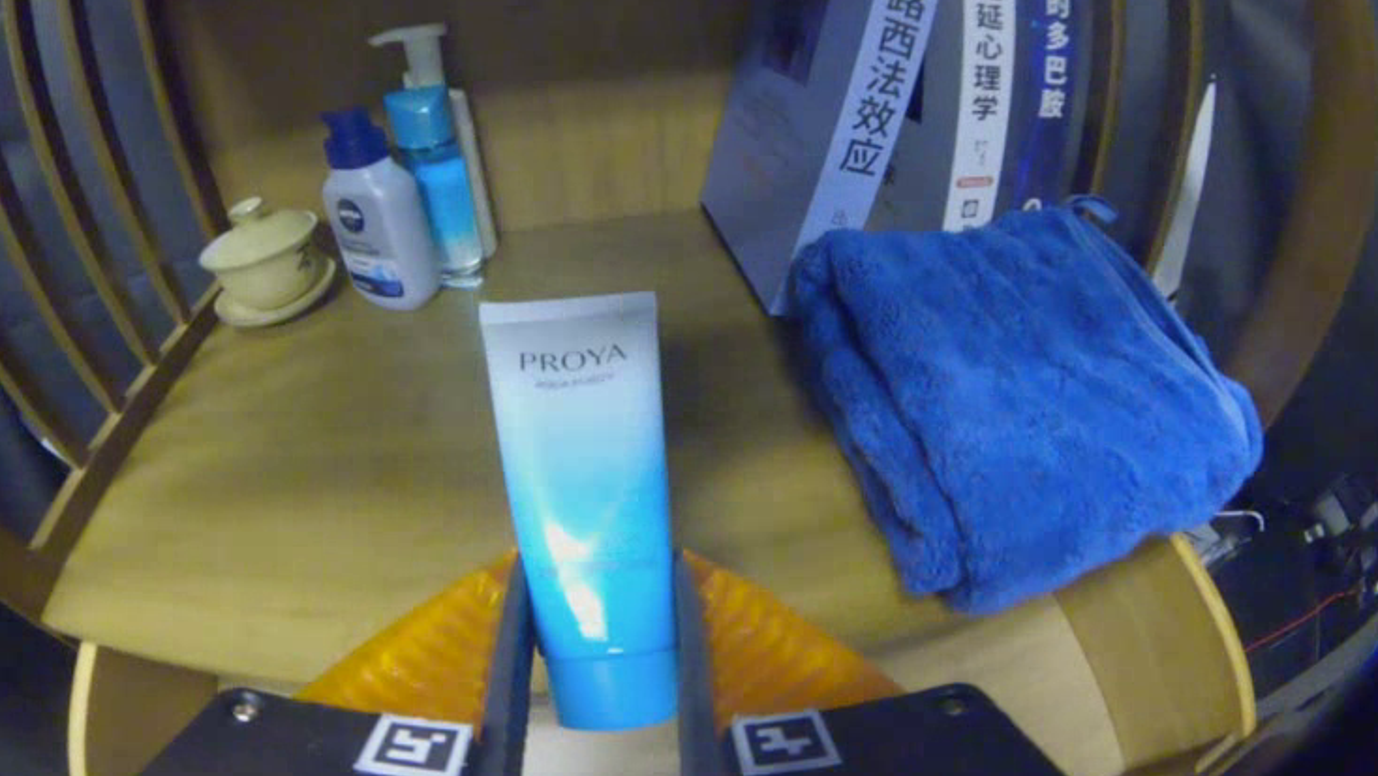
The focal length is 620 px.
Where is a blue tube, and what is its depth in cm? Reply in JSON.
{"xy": [579, 476], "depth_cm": 12.2}
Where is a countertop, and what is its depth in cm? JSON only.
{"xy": [293, 476], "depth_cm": 25.0}
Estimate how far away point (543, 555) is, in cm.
12.4
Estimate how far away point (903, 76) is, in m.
0.234
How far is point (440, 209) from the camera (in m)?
0.354
